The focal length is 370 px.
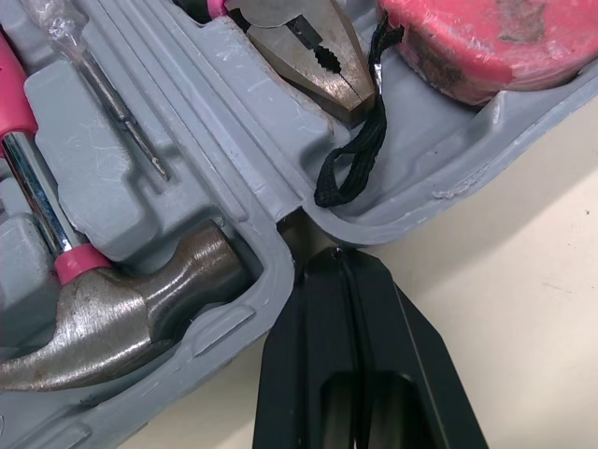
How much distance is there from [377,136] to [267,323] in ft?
0.19

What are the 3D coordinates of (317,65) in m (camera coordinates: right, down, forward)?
(0.004, -0.045, 0.105)

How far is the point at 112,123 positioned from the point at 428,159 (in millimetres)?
91

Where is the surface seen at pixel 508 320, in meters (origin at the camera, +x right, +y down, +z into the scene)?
(0.055, 0.026, 0.097)

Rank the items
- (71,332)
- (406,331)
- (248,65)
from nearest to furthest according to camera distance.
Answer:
(406,331) → (71,332) → (248,65)

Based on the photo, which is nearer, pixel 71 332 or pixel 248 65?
pixel 71 332

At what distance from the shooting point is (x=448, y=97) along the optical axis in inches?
4.27

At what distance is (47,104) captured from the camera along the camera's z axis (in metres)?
0.11

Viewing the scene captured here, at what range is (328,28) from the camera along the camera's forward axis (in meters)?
0.11

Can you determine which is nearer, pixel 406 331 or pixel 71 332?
pixel 406 331

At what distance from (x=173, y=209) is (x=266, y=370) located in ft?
0.18

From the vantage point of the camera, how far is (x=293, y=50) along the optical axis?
108mm

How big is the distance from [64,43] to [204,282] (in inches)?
3.71

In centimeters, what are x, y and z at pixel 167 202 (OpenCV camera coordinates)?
(-3.6, -0.5, 9.9)

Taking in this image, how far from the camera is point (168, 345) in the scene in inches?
3.37

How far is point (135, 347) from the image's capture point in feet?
0.28

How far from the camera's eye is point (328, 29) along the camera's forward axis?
0.11m

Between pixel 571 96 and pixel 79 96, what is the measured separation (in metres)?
0.13

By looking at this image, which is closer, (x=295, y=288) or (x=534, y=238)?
(x=295, y=288)

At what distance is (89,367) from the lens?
3.35 inches

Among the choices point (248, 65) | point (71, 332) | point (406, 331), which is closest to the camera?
point (406, 331)

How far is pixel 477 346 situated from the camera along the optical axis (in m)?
0.10
